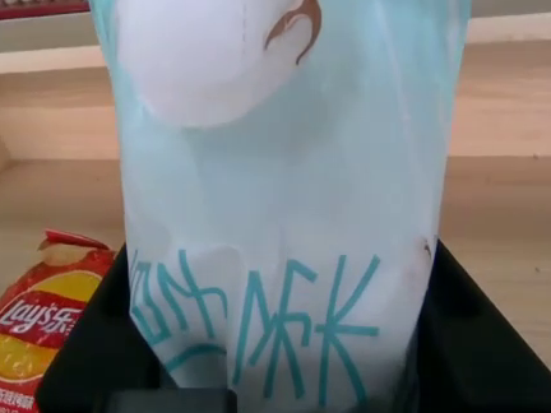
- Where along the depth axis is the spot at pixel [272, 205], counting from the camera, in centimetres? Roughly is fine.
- ~7 centimetres
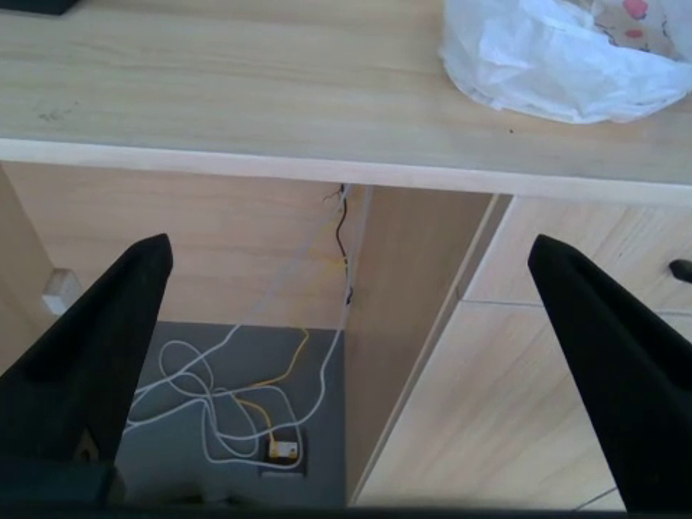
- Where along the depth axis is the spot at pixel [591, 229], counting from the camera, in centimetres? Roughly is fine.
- ~38 centimetres
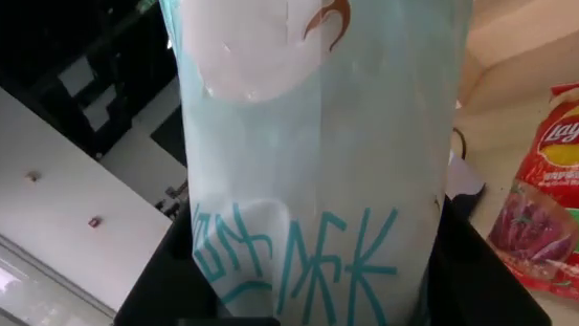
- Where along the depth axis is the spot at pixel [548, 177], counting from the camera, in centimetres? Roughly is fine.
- ~29 centimetres
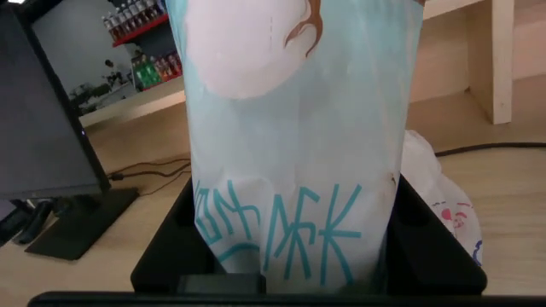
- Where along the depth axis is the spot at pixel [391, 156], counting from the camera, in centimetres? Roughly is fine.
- ~7 centimetres
